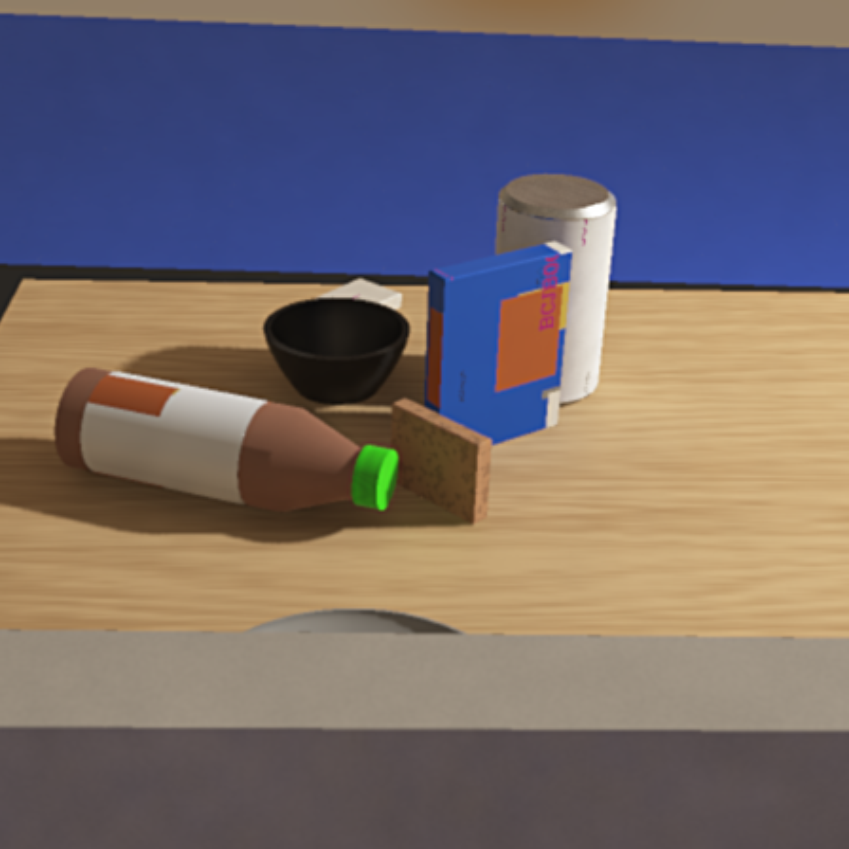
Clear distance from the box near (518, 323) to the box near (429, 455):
21 mm
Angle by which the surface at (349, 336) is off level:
63 degrees
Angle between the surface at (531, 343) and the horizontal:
90 degrees
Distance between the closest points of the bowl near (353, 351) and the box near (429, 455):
65 mm
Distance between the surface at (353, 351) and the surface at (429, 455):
159 mm
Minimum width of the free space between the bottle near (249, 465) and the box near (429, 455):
17 mm
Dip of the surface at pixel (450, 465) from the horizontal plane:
90 degrees
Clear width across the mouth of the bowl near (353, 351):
77 mm
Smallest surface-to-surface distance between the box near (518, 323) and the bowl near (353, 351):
49 mm
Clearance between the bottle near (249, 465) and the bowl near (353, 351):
62 mm
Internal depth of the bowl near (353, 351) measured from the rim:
35 mm
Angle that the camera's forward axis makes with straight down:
61 degrees
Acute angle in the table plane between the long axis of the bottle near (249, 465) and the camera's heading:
72 degrees
